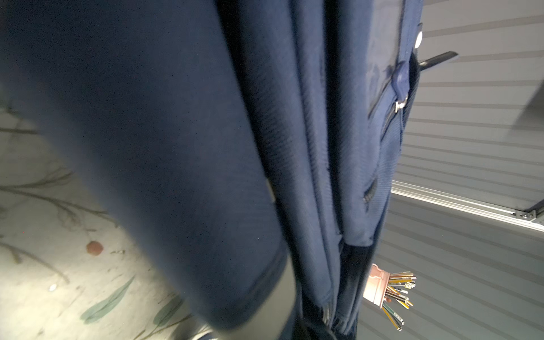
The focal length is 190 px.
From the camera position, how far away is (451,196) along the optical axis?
2.323 feet

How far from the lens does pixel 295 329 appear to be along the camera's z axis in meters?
0.061

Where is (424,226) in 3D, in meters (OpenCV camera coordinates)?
(0.578, 0.202, 0.722)

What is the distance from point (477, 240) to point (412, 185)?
24.4cm

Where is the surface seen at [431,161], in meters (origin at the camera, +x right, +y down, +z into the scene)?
(0.529, -0.026, 0.630)

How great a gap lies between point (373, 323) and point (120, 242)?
2.730 ft

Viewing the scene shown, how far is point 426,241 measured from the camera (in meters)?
0.697

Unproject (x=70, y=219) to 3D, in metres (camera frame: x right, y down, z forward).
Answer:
(-0.092, 0.021, 0.087)

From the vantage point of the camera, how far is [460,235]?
0.665m

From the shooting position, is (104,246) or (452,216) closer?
(104,246)

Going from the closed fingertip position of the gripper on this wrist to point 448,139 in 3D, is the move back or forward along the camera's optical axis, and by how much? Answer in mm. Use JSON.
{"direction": "forward", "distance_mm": 442}

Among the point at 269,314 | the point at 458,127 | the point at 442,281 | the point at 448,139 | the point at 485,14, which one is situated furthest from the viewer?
the point at 442,281

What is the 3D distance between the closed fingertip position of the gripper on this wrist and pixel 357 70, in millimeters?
91

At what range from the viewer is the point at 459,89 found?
426 millimetres

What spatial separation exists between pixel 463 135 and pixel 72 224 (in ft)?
2.421

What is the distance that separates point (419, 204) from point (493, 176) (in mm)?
241

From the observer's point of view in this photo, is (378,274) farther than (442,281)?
No

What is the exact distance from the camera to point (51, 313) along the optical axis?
8.9 centimetres

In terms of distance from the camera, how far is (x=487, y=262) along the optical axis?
1.990 ft

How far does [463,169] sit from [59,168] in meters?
0.854

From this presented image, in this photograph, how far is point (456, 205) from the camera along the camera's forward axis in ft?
2.303

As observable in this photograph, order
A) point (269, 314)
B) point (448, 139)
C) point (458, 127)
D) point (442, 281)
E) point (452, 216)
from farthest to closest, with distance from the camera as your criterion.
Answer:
point (452, 216) > point (442, 281) > point (448, 139) > point (458, 127) > point (269, 314)

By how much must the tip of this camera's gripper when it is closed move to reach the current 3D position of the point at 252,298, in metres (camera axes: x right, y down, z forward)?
(-0.005, -0.014, -0.036)

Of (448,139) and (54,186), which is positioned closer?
(54,186)

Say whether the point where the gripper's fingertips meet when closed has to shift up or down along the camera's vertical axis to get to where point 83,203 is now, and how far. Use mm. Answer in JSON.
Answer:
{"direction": "up", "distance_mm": 36}

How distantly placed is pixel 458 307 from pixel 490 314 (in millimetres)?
71

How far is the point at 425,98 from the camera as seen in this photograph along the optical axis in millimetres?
478
